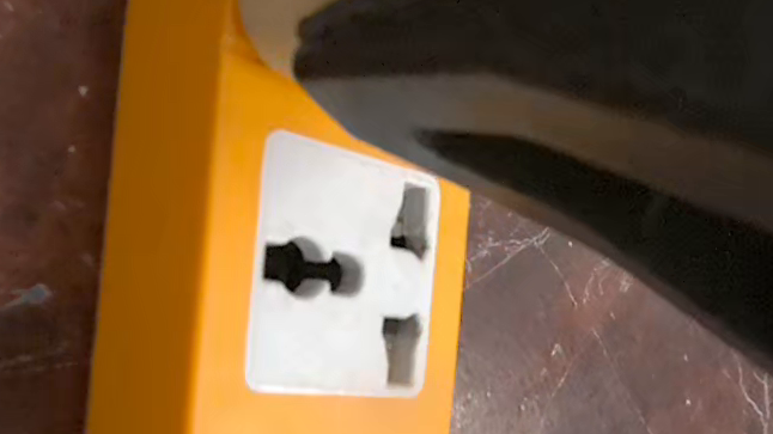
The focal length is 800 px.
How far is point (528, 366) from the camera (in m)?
0.191
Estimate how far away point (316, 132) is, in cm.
11.2
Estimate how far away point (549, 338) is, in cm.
19.5
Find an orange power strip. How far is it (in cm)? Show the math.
Position in the image: (281, 249)
Opposite edges: (103, 249), (461, 283)
Apparent size = √((461 - 103)² + (283 - 249)²) = 360 px
True size ≈ 5.5 cm
Distance from the camera = focal length × true size / apparent size = 800 × 5.5 / 360 = 12.2 cm
